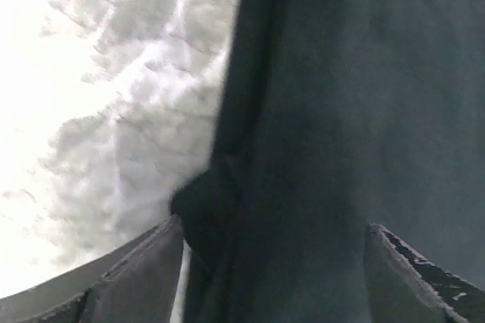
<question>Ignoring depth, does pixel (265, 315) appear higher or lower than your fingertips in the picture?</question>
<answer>In the picture, pixel (265, 315) appears lower than the fingertips.</answer>
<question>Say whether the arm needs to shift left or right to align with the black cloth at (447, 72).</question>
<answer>Confirmed: right.</answer>
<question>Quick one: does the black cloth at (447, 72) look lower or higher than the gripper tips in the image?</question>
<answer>The black cloth at (447, 72) is higher in the image.</answer>
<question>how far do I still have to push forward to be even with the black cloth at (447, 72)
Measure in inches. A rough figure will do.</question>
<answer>3 inches or so.</answer>
